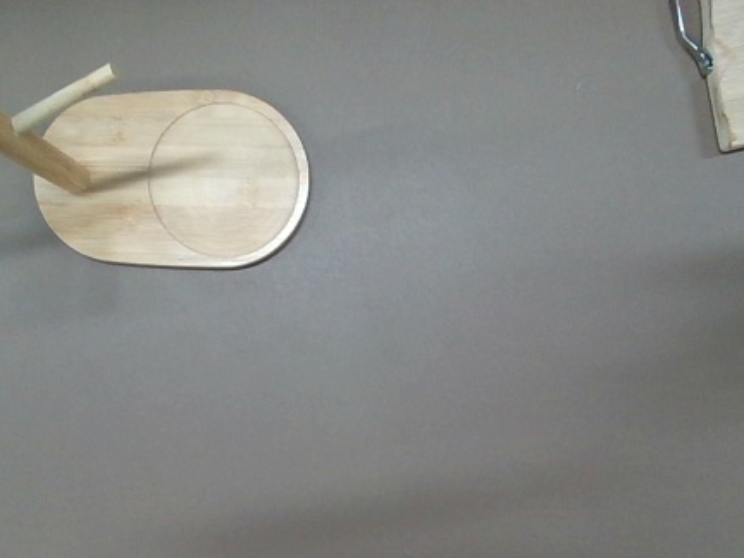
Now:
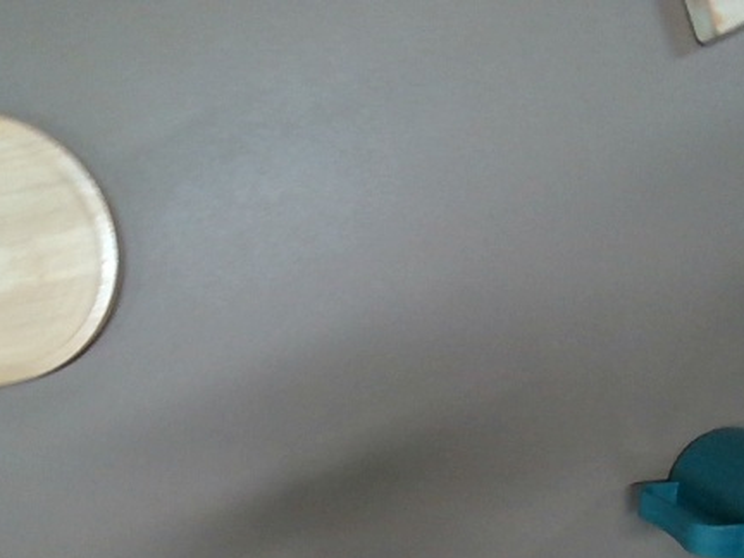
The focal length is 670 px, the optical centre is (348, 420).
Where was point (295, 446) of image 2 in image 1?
[387, 358]
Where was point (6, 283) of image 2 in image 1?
[231, 202]
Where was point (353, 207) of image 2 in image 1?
[465, 206]
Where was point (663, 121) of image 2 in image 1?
[685, 196]
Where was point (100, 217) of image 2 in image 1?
[303, 174]
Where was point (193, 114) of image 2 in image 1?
[378, 125]
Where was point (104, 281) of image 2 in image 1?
[294, 214]
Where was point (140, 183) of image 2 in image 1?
[332, 160]
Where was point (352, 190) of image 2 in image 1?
[467, 195]
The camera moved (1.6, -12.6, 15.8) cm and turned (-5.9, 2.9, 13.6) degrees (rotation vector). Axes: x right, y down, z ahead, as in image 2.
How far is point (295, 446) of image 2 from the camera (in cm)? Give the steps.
Match in image 1: (387, 358)
Lens distortion: small
Corrected for the turn = (387, 358) rotated by (5.9, -2.9, -13.6) degrees = (330, 285)
Parallax in y = 285 - 446 = -161 px
Pixels from centre = 285 - 420 = -135 px
Depth = (focal length · move down - pixels from centre · move ahead) / parallax = (670 · (-12.6) - (-135) · 15.8) / (-161) = (-8442 - (-2133)) / (-161) = -6309 / (-161) = 39.2 cm
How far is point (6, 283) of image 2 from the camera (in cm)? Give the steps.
Match in image 1: (231, 202)
Lens distortion: small
Corrected for the turn = (231, 202) rotated by (5.9, -2.9, -13.6) degrees = (132, 160)
Parallax in x = 132 - 6 = 126 px
Pixels from centre = 132 - 348 = -216 px
Depth = (focal length · move right - pixels from centre · move ahead) / parallax = (670 · 1.6 - (-216) · 15.8) / 126 = (1072 - (-3412.8)) / 126 = 4484.8 / 126 = 35.6 cm
